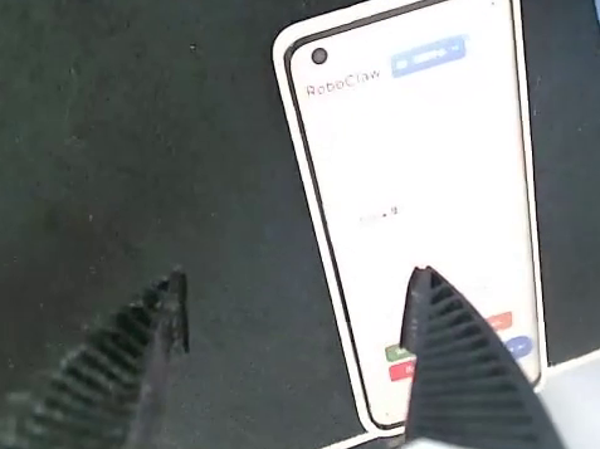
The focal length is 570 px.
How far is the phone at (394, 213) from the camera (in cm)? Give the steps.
Physical size: about 7.5 cm
Edge pixels: (311, 219), (535, 203)
Size in the image = sqrt((535 - 311)^2 + (219 - 203)^2) = 225 px
Depth = focal length * physical size / size in the image = 570 * 7.5 / 225 = 19.0 cm
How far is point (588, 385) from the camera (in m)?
0.23
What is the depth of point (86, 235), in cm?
18.9
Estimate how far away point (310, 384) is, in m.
0.22
